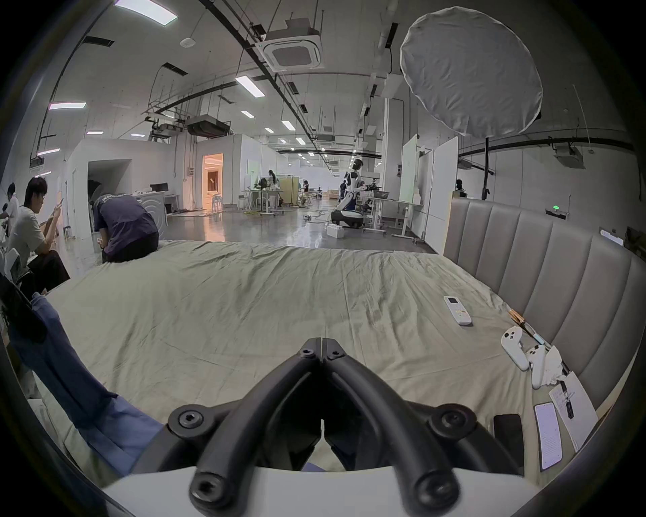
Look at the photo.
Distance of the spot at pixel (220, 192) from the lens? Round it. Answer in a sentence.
The camera is 629 cm from the spot at pixel (220, 192).

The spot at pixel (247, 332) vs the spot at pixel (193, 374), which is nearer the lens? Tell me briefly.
Looks like the spot at pixel (193, 374).

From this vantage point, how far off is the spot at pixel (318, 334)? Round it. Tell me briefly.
About 40 cm from the camera.

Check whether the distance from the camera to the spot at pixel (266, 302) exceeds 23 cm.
Yes.

